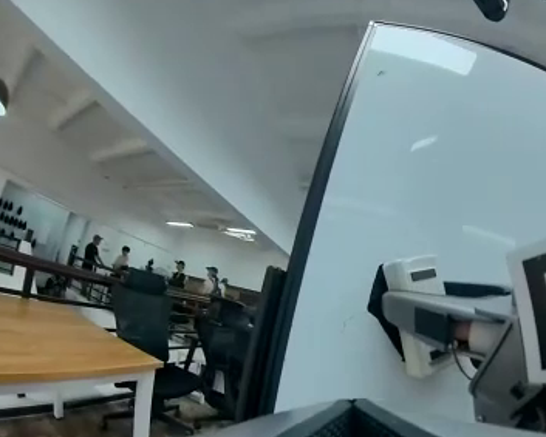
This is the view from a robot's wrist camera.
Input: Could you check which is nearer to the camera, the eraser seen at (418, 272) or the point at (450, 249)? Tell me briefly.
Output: The closer one is the eraser seen at (418, 272).
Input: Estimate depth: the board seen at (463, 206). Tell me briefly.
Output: That's 25.3 cm.
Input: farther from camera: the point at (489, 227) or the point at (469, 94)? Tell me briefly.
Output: That would be the point at (469, 94).
